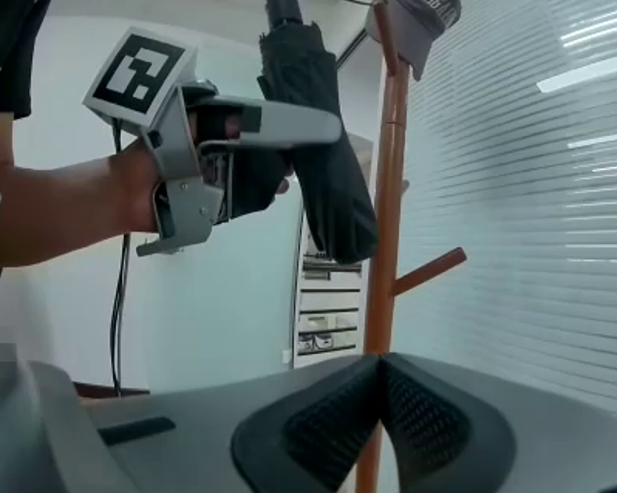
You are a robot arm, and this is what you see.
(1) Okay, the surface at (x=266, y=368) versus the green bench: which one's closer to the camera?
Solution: I don't see the green bench anywhere in the frame.
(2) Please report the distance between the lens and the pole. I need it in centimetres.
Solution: Estimated at 22.6 centimeters.
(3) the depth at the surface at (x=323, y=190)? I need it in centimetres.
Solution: 19.0 centimeters, roughly.
